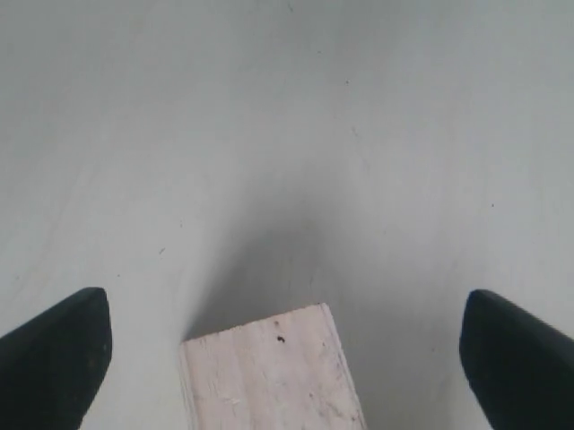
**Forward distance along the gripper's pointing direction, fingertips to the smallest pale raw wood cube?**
~3.4 cm

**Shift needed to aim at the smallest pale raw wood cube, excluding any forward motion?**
left by 0.4 cm; down by 5.0 cm

